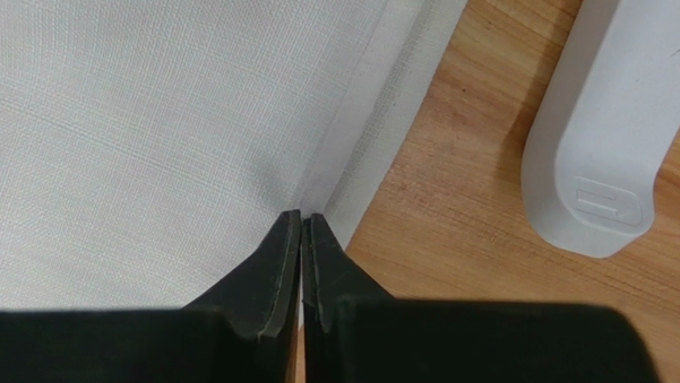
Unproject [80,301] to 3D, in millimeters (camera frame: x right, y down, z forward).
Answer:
(-88, 37, 160)

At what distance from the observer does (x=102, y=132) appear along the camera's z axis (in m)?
0.14

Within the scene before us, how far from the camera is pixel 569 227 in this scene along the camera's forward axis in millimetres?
135

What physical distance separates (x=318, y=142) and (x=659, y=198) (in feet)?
0.36

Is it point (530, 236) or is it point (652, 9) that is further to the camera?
point (530, 236)

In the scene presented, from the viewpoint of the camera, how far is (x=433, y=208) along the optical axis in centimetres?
16.0

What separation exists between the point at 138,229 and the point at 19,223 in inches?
1.53

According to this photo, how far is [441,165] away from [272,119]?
0.179ft

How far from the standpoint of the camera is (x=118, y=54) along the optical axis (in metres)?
0.14

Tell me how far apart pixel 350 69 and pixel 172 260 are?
0.08m

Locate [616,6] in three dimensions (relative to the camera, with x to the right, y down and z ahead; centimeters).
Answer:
(6.9, -4.7, 12.5)

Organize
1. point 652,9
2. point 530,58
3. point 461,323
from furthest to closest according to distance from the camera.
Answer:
point 530,58, point 652,9, point 461,323

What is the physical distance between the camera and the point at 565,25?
0.14m

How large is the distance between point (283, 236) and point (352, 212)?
4.3 centimetres

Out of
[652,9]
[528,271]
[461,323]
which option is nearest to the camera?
[461,323]

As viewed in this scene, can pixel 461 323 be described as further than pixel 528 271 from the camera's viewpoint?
No

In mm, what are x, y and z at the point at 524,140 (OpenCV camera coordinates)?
(56, -16, 154)

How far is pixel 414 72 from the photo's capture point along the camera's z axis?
5.65 inches

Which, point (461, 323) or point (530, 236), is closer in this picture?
point (461, 323)

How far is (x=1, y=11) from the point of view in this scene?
13.0 cm

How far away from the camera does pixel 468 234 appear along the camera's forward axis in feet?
0.54

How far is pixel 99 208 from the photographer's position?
0.15 meters
